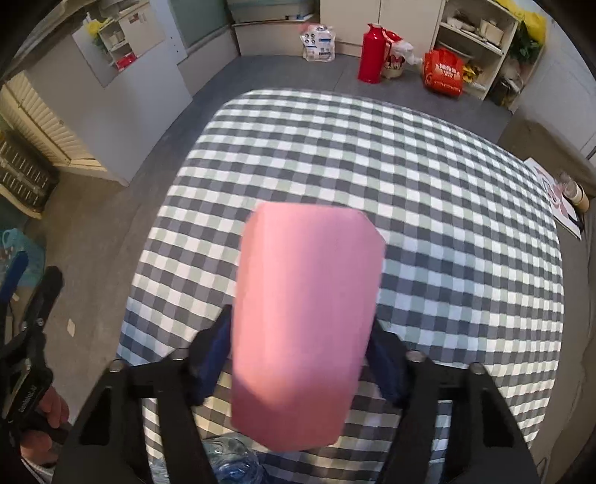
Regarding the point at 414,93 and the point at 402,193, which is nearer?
the point at 402,193

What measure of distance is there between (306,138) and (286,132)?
1.8cm

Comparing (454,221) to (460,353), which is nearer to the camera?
(460,353)

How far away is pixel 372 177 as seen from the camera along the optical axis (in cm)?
15.1

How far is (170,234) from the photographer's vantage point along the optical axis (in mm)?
147

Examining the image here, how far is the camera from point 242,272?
0.083 m

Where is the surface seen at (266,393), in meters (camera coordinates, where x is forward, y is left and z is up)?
(0.068, 0.011, -0.049)

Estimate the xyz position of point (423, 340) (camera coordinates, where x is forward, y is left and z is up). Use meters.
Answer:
(0.115, -0.075, -0.054)

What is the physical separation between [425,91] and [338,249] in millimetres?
1462

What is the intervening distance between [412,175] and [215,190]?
0.477 feet

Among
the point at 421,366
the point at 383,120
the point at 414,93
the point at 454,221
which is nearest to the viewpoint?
the point at 421,366

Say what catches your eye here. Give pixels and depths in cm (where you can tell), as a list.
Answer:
- pink faceted cup [306,320]: 7.0 cm
- checked tablecloth [428,179]: 14.8 cm
- blue-labelled water bottle [231,462]
- grey sofa [581,261]

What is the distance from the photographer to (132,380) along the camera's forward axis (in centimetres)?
5.9

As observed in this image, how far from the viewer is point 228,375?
0.116m

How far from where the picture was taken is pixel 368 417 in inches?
4.05

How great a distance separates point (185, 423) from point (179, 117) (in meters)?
1.310

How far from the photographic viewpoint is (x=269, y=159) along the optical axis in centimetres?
16.1

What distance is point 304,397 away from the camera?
0.219ft
